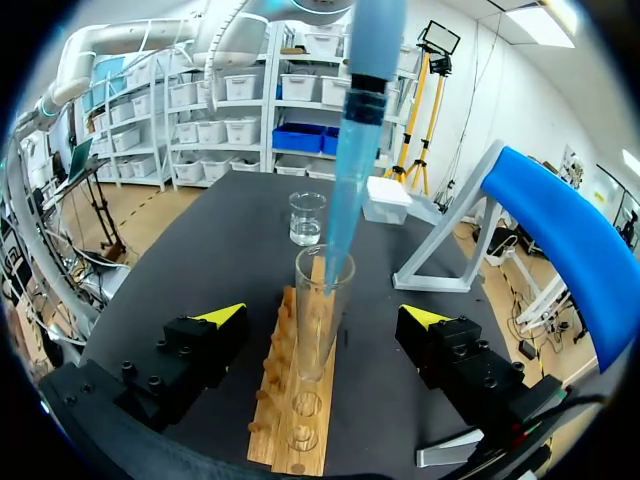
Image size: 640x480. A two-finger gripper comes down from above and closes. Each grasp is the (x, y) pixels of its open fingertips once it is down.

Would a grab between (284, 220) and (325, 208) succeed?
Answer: Yes

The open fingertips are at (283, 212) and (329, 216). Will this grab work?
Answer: Yes

